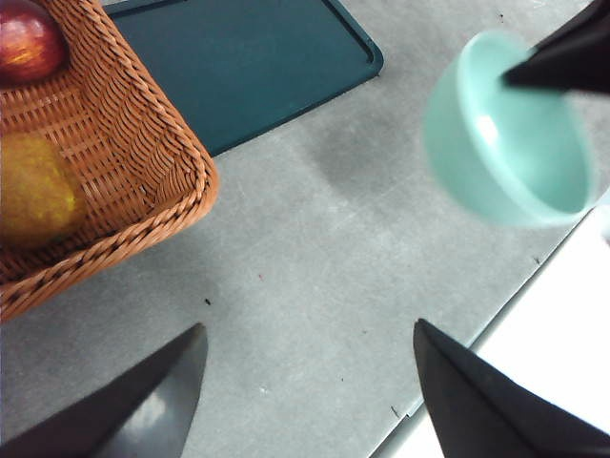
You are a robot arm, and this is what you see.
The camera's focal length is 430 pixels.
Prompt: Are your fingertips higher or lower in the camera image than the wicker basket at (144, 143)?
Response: Lower

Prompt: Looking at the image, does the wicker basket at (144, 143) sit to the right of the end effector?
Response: No

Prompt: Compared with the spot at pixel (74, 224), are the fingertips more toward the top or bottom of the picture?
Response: Bottom

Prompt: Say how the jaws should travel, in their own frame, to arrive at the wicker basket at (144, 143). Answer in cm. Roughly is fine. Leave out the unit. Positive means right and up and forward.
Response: -12, 2, 20

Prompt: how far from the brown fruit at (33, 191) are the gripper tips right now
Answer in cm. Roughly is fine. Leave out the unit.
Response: 20

